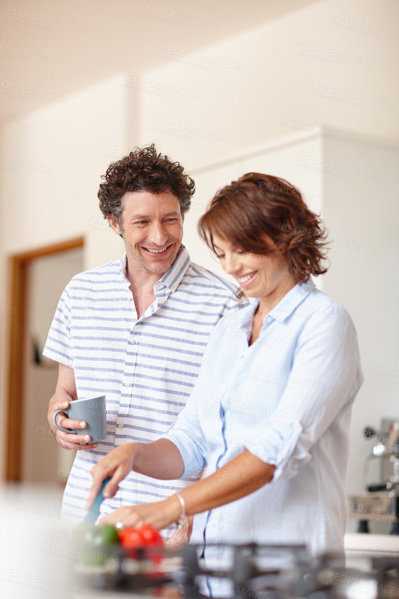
Depth-wise, how much farther is the gray ceramic mug located at (89,417) than the woman with wavy brown hair located at (261,388)?
About 1.1 ft.
What's the 3D distance the man with curly brown hair located at (136,327) to the surface at (299,364)?
About 2.3 ft.
What depth does the camera see the man with curly brown hair located at (136,327) at?
About 7.7 ft.
How far from the camera would you say the silver bracelet located at (183,510) is?
About 5.6 ft.
Where along the depth axis is the surface at (299,364), counting from the camera?
About 5.8 ft.
At what distance from the camera does the surface at (303,452) appear?
About 5.5 ft.
Judging by depth only, is the surface at (93,377) nearer to the viewer than the surface at (315,307)?
No.
